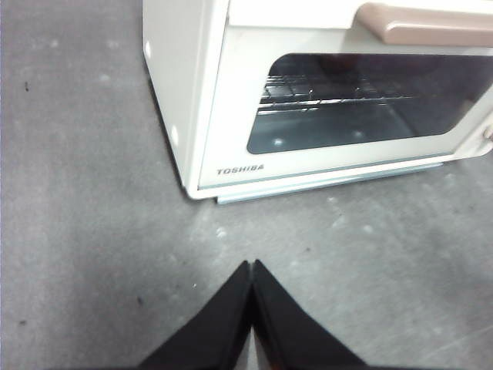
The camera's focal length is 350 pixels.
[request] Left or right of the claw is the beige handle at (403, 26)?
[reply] right
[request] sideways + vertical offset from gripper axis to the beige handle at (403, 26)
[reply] right 7.8 cm, then up 8.4 cm
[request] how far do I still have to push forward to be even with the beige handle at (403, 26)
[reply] 9.7 cm
